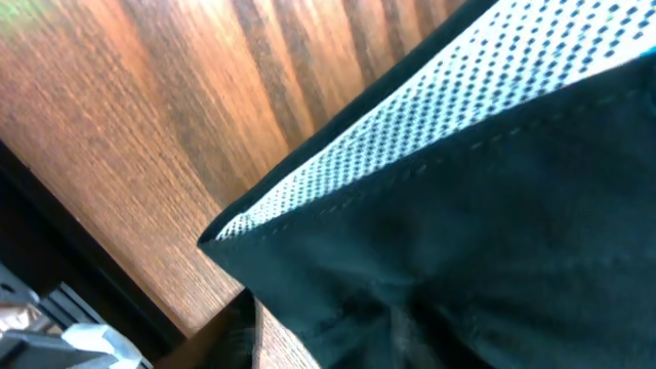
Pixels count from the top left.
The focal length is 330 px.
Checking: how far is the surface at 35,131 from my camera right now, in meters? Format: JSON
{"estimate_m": 0.111}
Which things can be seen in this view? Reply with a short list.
Dark fabric, white dotted mesh, wood-grain surface, gripper parts
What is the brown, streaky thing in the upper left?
It is a surface with a wood-grain look.
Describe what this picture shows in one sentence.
A dark piece of fabric with a stitched edge and a white mesh layer lies on a brown wood-grain surface, with parts of a gripper at the edge of the view.
